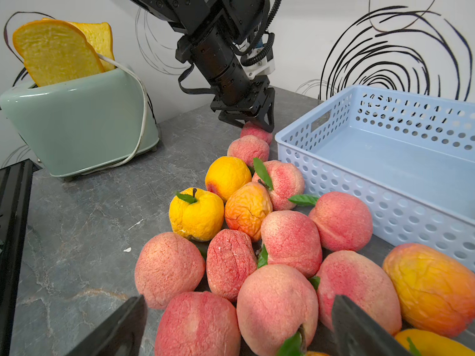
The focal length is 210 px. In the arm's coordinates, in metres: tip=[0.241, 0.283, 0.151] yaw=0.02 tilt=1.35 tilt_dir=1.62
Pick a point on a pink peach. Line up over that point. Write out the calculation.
Pink peach: pixel (289, 231)
Where the gripper would land: below the image
Error right in the image ≈ 0.040 m
Error up in the image ≈ 0.093 m
Image right, in the arm's axes = (cos(yaw), sin(yaw)) = (cos(0.02), sin(0.02)) = (1.000, 0.020)
Image up, in the arm's axes = (-sin(yaw), cos(yaw)) = (-0.020, 1.000)
Move = error right × image right + error up × image up = 0.040 × (1.000, 0.020) + 0.093 × (-0.020, 1.000) = (0.038, 0.094) m
Goal = tip + move = (0.241, 0.283) + (0.038, 0.094) = (0.279, 0.377) m
Length of the move = √(0.038² + 0.094²) = 0.101 m
Lined up before moving (within 0.02 m)? 0.101 ≥ 0.02, so no
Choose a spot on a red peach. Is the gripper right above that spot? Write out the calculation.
Red peach: pixel (342, 217)
Where the gripper would land: below the image
Error right in the image ≈ 0.098 m
Error up in the image ≈ 0.110 m
Image right, in the arm's axes = (cos(yaw), sin(yaw)) = (cos(0.02), sin(0.02)) = (1.000, 0.020)
Image up, in the arm's axes = (-sin(yaw), cos(yaw)) = (-0.020, 1.000)
Move = error right × image right + error up × image up = 0.098 × (1.000, 0.020) + 0.110 × (-0.020, 1.000) = (0.096, 0.112) m
Goal = tip + move = (0.241, 0.283) + (0.096, 0.112) = (0.337, 0.395) m
Length of the move = √(0.096² + 0.112²) = 0.148 m
Lined up (within 0.02 m)? 0.148 ≥ 0.02, so no
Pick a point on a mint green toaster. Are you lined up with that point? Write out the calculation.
Mint green toaster: pixel (75, 120)
Where the gripper would land: below the image
Error right in the image ≈ -0.306 m
Error up in the image ≈ 0.323 m
Image right, in the arm's axes = (cos(yaw), sin(yaw)) = (cos(0.02), sin(0.02)) = (1.000, 0.020)
Image up, in the arm's axes = (-sin(yaw), cos(yaw)) = (-0.020, 1.000)
Move = error right × image right + error up × image up = -0.306 × (1.000, 0.020) + 0.323 × (-0.020, 1.000) = (-0.312, 0.317) m
Goal = tip + move = (0.241, 0.283) + (-0.312, 0.317) = (-0.071, 0.600) m
Length of the move = √((-0.312)² + 0.317²) = 0.445 m
Lined up (within 0.02 m)? 0.445 ≥ 0.02, so no
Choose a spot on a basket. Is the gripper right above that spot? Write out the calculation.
Basket: pixel (431, 158)
Where the gripper would land: below the image
Error right in the image ≈ 0.310 m
Error up in the image ≈ 0.264 m
Image right, in the arm's axes = (cos(yaw), sin(yaw)) = (cos(0.02), sin(0.02)) = (1.000, 0.020)
Image up, in the arm's axes = (-sin(yaw), cos(yaw)) = (-0.020, 1.000)
Move = error right × image right + error up × image up = 0.310 × (1.000, 0.020) + 0.264 × (-0.020, 1.000) = (0.305, 0.270) m
Goal = tip + move = (0.241, 0.283) + (0.305, 0.270) = (0.546, 0.553) m
Length of the move = √(0.305² + 0.270²) = 0.407 m
Lined up (within 0.02 m)? 0.407 ≥ 0.02, so no
